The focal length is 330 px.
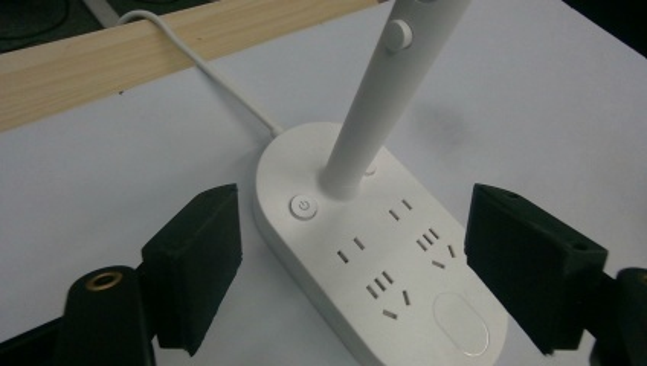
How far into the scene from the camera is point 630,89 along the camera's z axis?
1.316 feet

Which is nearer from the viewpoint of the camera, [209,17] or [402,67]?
[402,67]

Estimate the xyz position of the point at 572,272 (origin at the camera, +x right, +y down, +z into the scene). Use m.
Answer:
(0.051, 0.018, 0.067)

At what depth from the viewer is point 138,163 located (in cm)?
21.8

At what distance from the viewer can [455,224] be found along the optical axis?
212 mm

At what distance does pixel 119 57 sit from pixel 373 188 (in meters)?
0.250

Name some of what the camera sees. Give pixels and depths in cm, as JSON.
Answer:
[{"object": "power button", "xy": [304, 206], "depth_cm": 19.1}, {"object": "stem", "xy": [382, 98], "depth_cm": 13.1}]

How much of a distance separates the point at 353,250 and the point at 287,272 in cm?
4.6

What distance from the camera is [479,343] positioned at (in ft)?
0.581

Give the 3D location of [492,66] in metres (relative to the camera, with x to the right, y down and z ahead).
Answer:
(0.185, -0.129, 0.362)

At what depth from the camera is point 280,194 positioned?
0.195 meters

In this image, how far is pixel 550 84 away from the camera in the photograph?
1.211 ft

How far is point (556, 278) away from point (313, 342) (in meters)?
0.148

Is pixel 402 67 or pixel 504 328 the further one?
pixel 504 328

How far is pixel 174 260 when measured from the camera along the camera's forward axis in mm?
64

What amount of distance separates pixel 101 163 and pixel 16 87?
0.116m

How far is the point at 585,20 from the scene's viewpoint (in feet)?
1.532

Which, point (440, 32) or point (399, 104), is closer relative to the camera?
point (440, 32)
